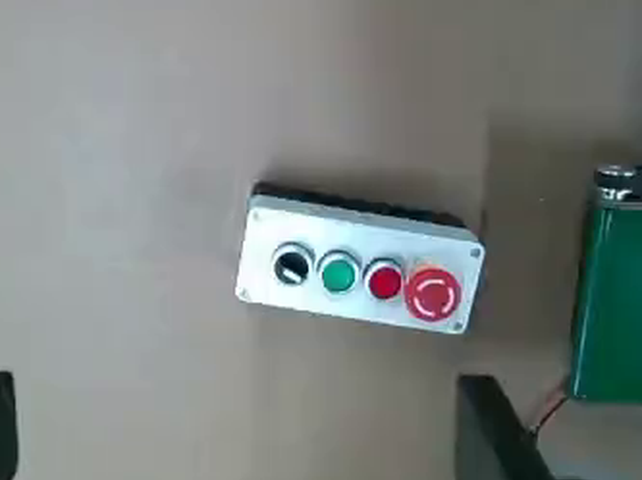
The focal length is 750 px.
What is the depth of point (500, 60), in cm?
57.0
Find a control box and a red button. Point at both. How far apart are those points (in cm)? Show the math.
Control box: pixel (330, 257), depth ≈ 52.4 cm
Red button: pixel (434, 292), depth ≈ 51.5 cm
Gap in the image plane ≈ 7.5 cm
Depth gap = 52.4 − 51.5 = 0.9 cm
Distance = √(gap in the image plane² + depth gap²) = √(7.5² + 0.9²) = 7.6 cm
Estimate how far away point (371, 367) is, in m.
0.621
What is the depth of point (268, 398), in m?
0.626
